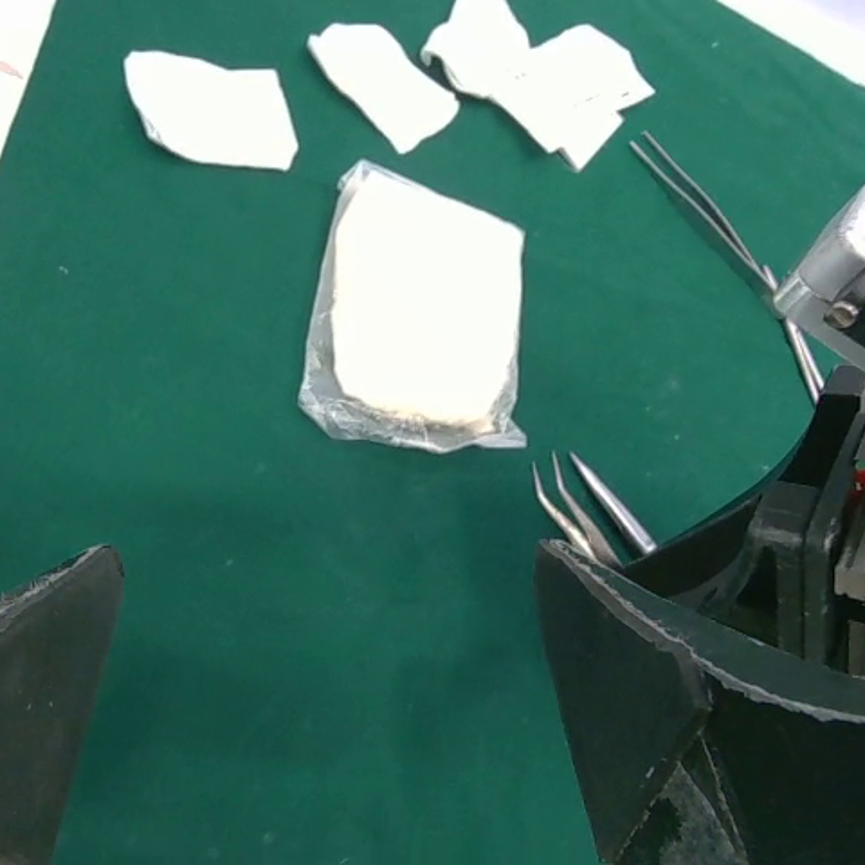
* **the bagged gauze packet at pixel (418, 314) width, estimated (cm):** 9
